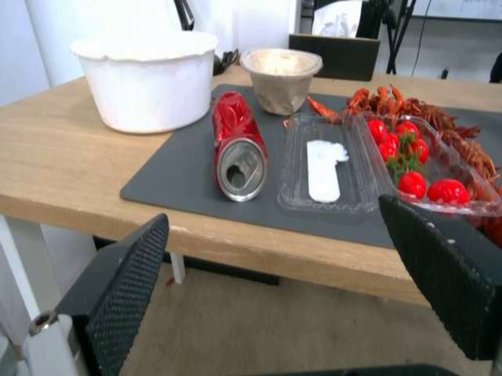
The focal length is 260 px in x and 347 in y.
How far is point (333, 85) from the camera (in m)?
0.642
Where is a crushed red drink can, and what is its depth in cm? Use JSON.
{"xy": [239, 145], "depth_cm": 26.1}
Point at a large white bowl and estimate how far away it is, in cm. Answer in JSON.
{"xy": [150, 84], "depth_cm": 36.0}
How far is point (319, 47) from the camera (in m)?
0.655
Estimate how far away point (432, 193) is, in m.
0.259
